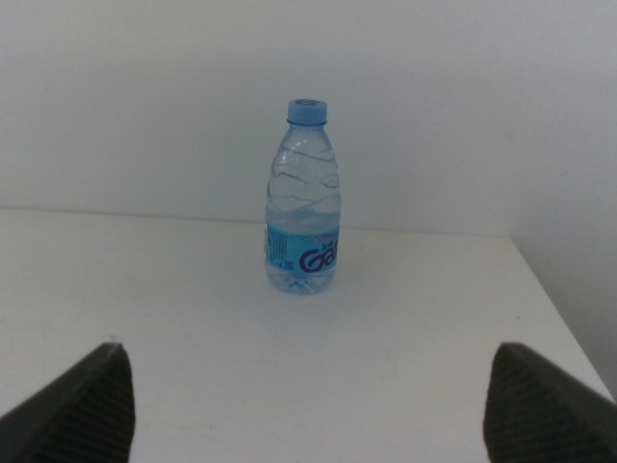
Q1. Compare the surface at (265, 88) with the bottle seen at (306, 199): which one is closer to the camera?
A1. The bottle seen at (306, 199).

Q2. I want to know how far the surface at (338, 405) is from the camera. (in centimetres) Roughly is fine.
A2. 39 centimetres.

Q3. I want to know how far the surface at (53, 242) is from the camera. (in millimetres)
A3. 578 millimetres.

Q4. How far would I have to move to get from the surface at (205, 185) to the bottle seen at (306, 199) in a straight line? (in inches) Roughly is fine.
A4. 7 inches.

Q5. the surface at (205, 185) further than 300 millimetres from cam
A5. Yes.

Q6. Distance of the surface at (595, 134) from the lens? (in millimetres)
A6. 612 millimetres.

